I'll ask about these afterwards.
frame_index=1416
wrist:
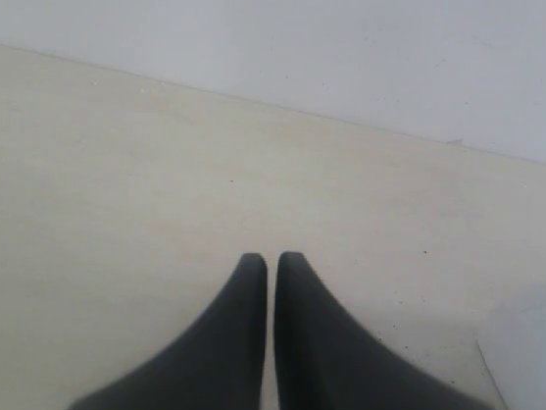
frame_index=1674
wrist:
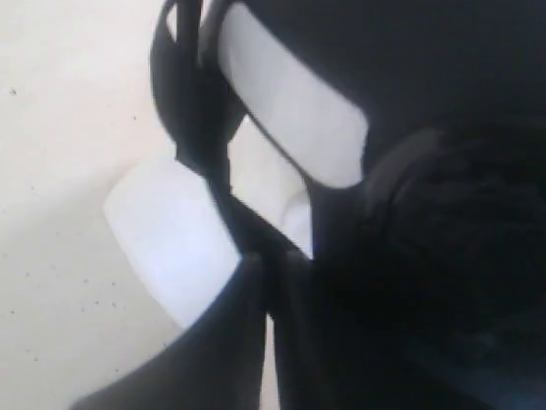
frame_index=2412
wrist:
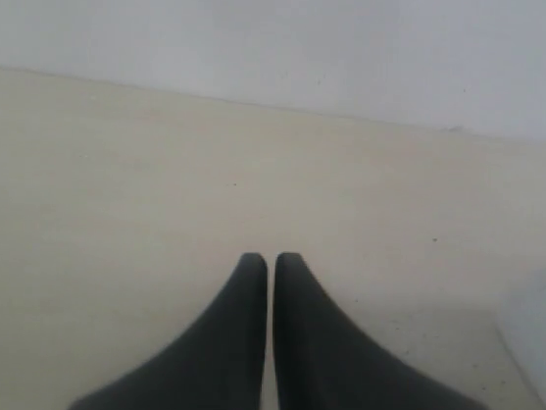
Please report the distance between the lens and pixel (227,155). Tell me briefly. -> It's roughly 54.4 cm from the lens.
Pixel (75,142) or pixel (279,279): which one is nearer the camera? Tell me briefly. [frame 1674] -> Should be pixel (279,279).
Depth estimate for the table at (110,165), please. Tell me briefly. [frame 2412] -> Roughly 48.7 cm from the viewpoint.
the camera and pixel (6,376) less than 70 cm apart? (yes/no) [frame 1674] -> Yes
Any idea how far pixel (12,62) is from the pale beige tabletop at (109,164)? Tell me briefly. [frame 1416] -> ~24.2 cm
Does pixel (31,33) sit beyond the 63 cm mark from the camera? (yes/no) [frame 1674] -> No
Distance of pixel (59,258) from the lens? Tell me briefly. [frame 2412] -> Approximately 37.2 cm.
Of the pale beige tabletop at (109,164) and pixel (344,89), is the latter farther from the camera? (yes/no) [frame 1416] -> Yes
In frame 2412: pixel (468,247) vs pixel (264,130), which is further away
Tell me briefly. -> The more distant is pixel (264,130).
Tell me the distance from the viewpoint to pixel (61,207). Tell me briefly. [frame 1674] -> 35.1 cm or so.
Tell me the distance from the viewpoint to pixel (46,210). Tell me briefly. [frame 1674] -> Estimated at 34.6 cm.
